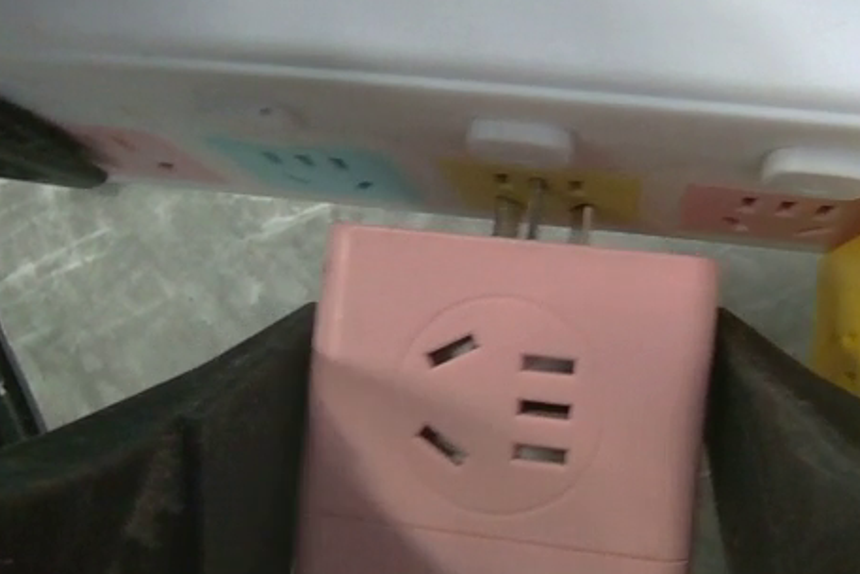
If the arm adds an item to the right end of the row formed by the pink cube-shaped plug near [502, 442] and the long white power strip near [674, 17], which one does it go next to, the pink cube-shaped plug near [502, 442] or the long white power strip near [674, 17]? the long white power strip
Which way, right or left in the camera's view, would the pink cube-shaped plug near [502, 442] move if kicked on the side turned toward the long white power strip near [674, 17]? left
